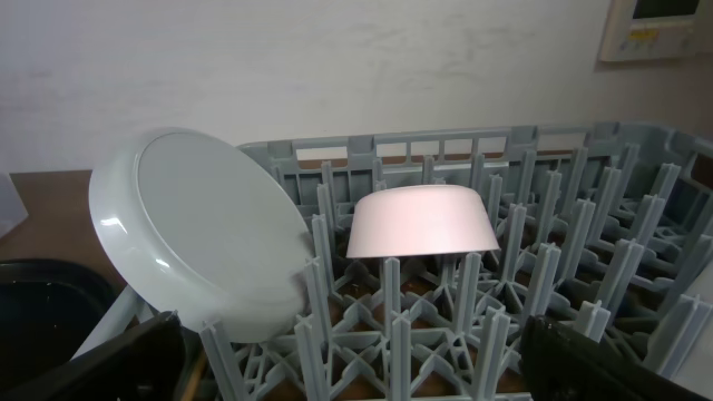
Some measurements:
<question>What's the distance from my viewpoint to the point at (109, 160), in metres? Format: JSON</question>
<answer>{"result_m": 0.220}</answer>
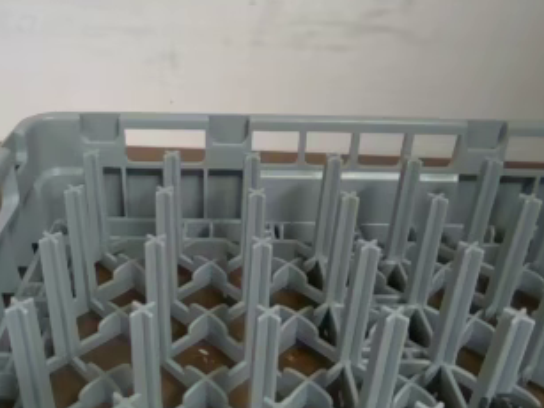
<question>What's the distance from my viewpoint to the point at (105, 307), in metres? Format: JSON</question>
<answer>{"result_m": 0.354}</answer>
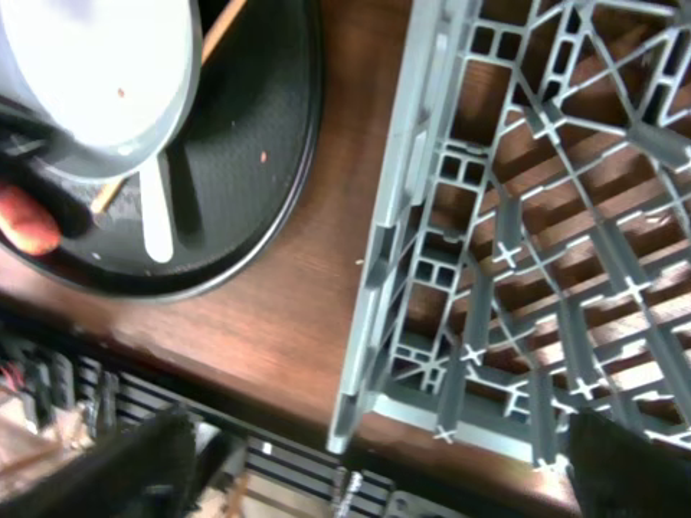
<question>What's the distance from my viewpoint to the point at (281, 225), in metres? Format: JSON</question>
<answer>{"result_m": 0.326}</answer>
